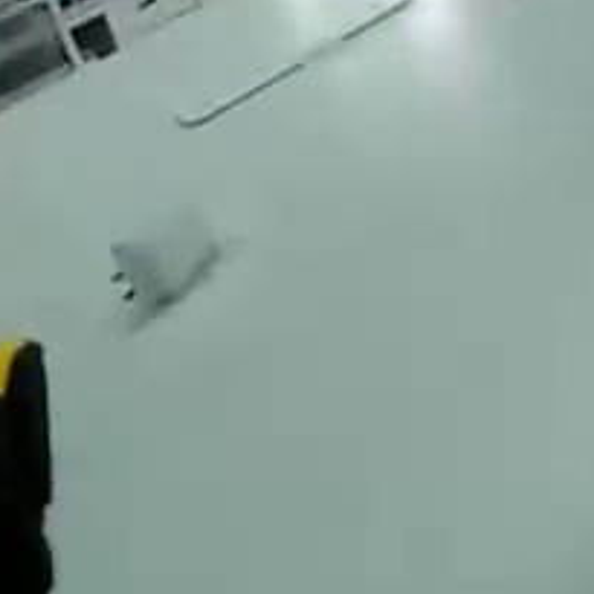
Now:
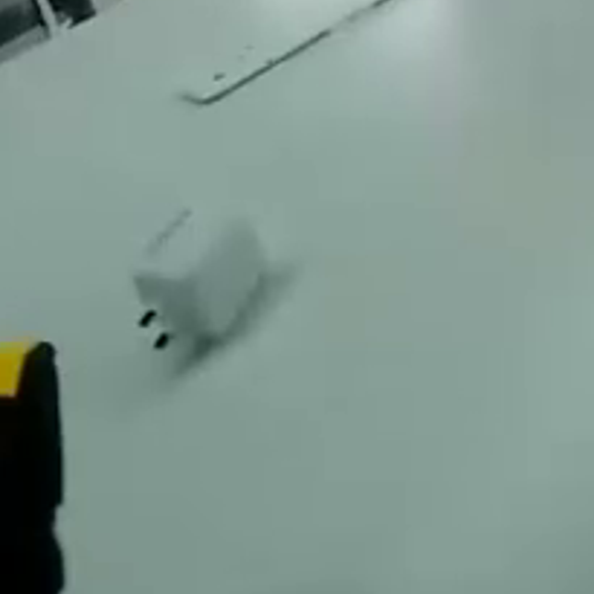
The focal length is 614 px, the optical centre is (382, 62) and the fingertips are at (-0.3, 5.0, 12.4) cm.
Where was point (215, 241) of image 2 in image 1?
[171, 219]
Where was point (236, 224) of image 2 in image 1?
[192, 207]
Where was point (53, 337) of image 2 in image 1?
[39, 337]
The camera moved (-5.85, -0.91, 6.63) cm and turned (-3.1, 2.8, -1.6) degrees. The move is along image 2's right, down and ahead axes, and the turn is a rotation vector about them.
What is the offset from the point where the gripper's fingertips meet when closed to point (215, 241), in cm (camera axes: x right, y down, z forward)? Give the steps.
Same point in image 1: (171, 219)
Lens distortion: too large to triangulate
Depth ≈ 22.6 cm
Right of the camera ≈ -6.5 cm
Down from the camera ≈ 7.0 cm
Offset = (right, down, depth) - fingertips = (-6.5, 7.0, 22.6) - (-0.3, 5.0, 12.4) = (-6.2, 2.0, 10.2) cm
Between the fingers? no
